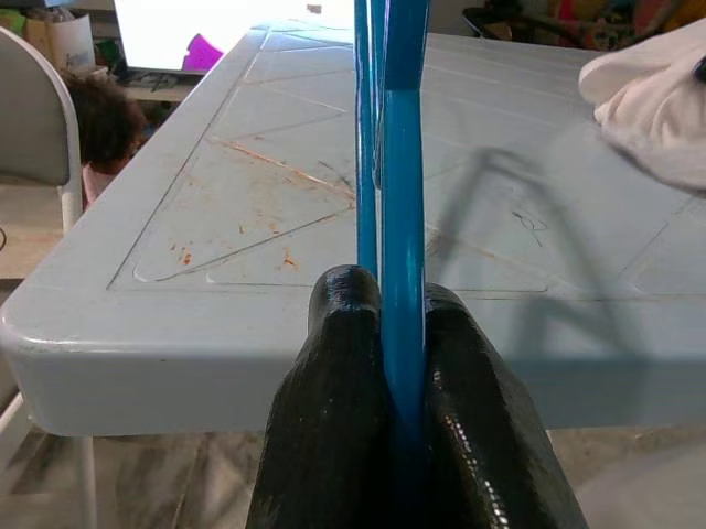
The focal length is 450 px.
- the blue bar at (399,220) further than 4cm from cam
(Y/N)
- Y.
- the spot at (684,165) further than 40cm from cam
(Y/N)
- N.
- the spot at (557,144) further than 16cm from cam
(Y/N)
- Y.
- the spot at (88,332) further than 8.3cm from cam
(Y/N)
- Y.
